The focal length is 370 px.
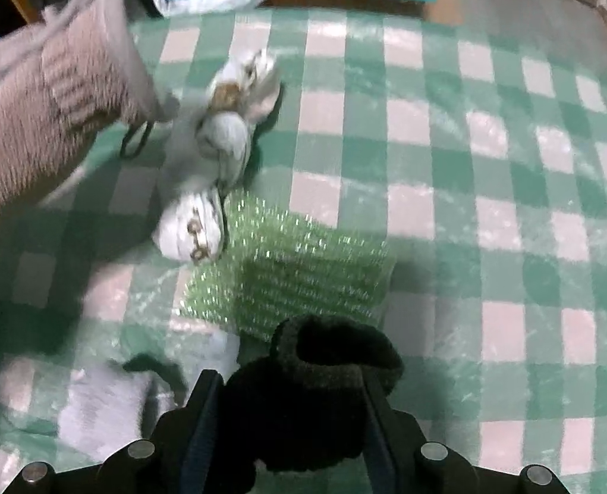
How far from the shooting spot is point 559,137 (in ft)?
0.766

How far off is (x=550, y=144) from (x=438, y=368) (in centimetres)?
19.6

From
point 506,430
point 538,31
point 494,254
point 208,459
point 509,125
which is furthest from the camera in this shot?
point 538,31

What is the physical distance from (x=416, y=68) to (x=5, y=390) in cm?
37.6

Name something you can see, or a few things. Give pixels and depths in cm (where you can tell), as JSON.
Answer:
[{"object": "glittery green sponge cloth", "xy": [296, 268], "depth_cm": 20.3}, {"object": "pale grey cloth", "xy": [100, 404]}, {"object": "checked tablecloth", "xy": [511, 202], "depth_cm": 22.3}, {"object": "black knitted sock", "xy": [315, 381], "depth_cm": 9.3}]

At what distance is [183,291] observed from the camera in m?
0.206

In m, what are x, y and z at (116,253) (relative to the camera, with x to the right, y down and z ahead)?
(-0.119, 0.002, 0.213)

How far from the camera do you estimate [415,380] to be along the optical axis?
0.185m

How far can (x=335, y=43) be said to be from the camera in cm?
25.8

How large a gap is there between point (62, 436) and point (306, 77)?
0.940 feet

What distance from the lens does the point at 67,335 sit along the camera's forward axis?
0.191 metres

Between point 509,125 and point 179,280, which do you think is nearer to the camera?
point 179,280

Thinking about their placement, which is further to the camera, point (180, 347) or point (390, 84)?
point (390, 84)

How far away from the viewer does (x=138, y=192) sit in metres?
0.228

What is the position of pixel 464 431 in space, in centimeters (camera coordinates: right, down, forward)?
(9.1, 9.9, 17.1)

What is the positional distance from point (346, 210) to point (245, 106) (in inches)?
3.47

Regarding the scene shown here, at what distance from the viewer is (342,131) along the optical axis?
0.796ft

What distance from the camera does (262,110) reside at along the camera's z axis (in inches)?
8.48
